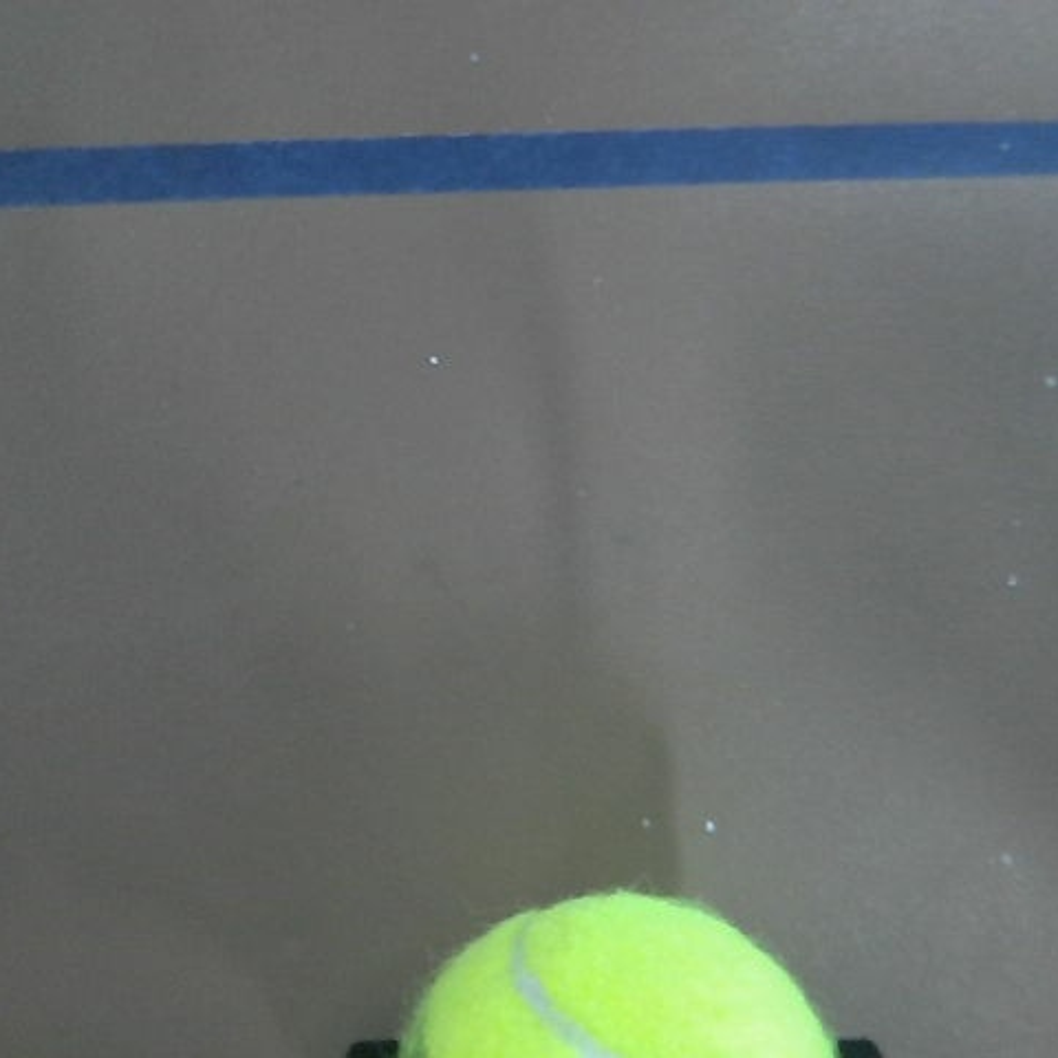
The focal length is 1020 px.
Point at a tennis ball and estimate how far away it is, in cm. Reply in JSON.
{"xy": [607, 975], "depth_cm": 13.4}
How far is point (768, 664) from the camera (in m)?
0.182
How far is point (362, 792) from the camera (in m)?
0.179
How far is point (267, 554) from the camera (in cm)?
17.8
